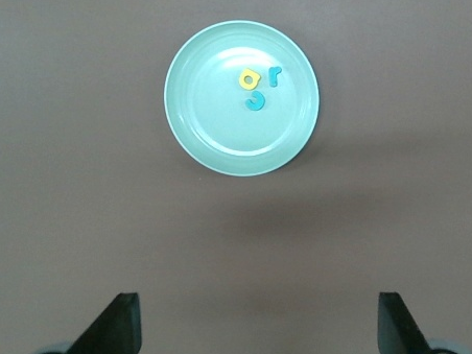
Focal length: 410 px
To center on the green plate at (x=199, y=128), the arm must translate left.
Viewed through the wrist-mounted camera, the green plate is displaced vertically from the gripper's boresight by 5.5 cm up.
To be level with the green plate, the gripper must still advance 37.6 cm.
